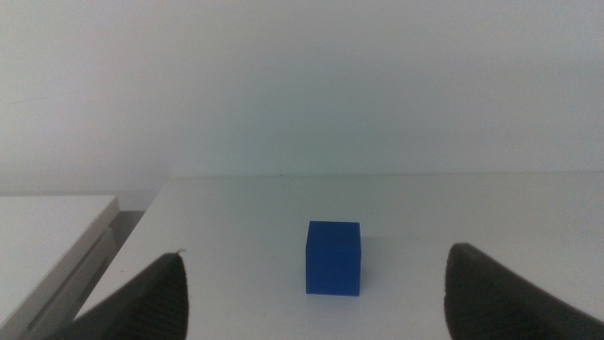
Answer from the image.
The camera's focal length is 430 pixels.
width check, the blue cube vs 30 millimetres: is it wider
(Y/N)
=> Y
